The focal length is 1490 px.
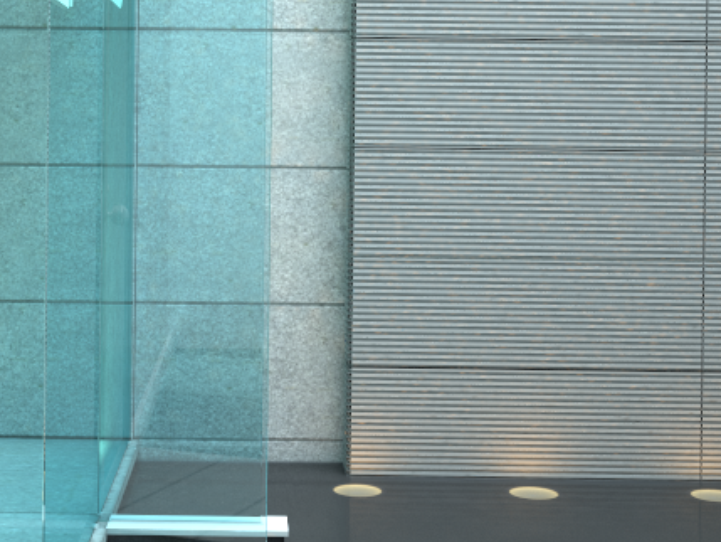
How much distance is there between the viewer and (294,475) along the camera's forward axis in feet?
14.1

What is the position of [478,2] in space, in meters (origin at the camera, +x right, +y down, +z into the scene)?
(0.33, -0.76, 4.22)

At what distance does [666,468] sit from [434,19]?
143cm

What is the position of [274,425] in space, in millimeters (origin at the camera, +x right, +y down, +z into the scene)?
(-256, 453, 4458)

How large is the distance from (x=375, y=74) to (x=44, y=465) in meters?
1.99

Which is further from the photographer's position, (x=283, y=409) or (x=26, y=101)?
(x=283, y=409)

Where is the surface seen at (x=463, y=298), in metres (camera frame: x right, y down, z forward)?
(0.29, 0.08, 4.28)

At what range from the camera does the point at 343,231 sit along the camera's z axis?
14.5ft

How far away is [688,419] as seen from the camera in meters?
4.36

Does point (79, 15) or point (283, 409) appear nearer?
point (79, 15)

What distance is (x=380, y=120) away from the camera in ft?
13.9

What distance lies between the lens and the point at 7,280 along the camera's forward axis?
2095 millimetres

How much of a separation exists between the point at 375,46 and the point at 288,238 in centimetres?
63

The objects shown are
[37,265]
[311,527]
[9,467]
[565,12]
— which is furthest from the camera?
[565,12]

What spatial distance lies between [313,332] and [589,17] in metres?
1.21

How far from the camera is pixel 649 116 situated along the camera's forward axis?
14.1ft

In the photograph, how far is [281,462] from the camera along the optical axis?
14.6 feet

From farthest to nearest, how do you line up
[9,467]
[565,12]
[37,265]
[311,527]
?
[565,12] → [311,527] → [37,265] → [9,467]

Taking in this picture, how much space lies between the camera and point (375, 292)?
426cm

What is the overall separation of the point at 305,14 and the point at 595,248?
1.08m

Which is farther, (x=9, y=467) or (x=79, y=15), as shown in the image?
(x=79, y=15)

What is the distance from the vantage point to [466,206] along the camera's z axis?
426 cm

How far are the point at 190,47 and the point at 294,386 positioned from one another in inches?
82.9
